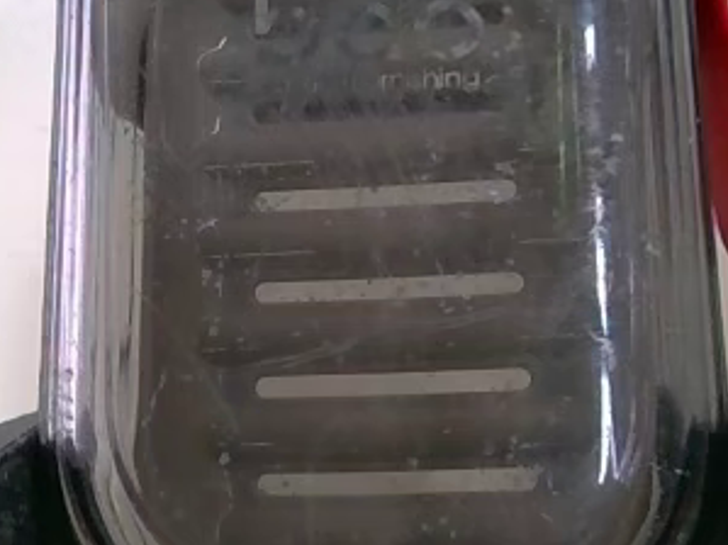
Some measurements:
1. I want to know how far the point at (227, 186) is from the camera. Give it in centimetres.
roughly 9.0 centimeters
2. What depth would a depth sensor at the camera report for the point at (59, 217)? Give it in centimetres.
roughly 9.5 centimeters
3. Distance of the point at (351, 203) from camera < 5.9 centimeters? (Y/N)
N
